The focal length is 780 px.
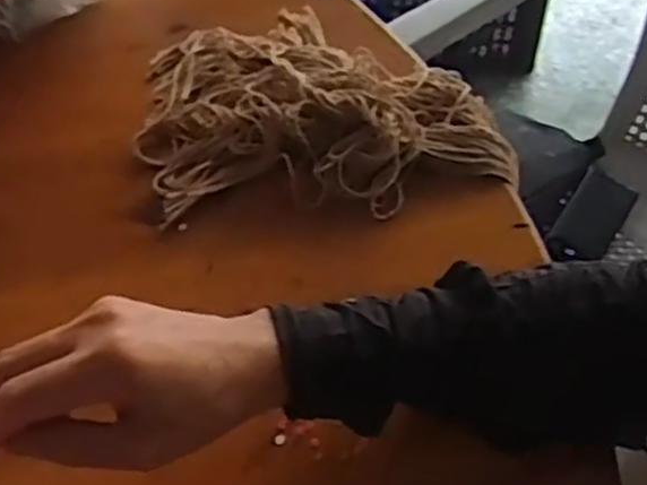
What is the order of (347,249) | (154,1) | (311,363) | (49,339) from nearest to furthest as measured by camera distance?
1. (49,339)
2. (311,363)
3. (347,249)
4. (154,1)

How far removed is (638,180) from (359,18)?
518mm

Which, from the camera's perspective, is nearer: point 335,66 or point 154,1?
point 335,66

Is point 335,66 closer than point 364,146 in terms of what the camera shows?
No

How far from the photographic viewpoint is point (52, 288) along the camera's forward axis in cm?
49.9

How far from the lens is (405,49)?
0.60 meters

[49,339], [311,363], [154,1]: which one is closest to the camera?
[49,339]

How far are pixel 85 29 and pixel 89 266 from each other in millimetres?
213

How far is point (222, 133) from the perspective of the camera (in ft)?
1.79

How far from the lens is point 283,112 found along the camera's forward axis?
0.52 meters

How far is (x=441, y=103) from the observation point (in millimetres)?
551

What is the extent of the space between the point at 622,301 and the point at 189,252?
26.4cm

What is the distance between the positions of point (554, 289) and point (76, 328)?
22.6 centimetres

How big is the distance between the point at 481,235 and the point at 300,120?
0.459 feet

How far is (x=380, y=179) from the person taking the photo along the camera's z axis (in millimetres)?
511

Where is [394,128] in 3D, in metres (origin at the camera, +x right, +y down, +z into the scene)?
(0.047, -0.075, 0.522)

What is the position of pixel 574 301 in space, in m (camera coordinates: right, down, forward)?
(0.123, 0.029, 0.378)

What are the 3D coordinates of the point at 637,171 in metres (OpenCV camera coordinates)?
(0.397, -0.090, 0.978)

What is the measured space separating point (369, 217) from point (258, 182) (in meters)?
0.08

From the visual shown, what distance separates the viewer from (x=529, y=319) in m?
0.38

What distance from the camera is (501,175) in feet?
1.72

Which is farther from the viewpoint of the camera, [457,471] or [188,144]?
[188,144]

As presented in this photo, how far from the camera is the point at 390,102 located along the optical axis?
527 mm
